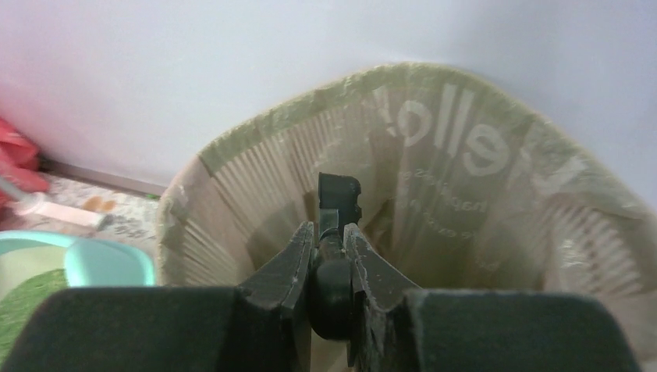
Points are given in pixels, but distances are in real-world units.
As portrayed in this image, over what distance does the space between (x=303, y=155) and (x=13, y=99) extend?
23.46 inches

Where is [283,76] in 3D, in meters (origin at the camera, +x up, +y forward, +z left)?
(0.106, 0.331, 0.044)

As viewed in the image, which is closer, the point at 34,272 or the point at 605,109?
the point at 605,109

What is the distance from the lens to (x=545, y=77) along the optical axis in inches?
9.57

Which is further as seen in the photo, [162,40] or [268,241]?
[162,40]

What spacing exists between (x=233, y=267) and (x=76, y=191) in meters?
0.622

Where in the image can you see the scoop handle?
(335,194)

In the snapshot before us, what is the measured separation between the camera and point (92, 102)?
0.491m

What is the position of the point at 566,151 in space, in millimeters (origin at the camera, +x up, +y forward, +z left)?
(22, 206, -148)

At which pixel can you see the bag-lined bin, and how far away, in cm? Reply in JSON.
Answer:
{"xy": [255, 131], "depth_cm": 25.1}

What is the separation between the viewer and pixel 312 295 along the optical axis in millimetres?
102

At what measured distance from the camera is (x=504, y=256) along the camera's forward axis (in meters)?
0.280

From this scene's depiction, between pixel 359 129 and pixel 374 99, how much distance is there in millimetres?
29

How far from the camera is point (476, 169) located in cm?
27.3

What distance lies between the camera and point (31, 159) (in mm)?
722

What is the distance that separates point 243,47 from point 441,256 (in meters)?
0.284

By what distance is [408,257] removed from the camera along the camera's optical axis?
1.268 feet

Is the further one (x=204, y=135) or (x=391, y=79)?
(x=204, y=135)

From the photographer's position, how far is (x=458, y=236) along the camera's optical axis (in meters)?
0.318
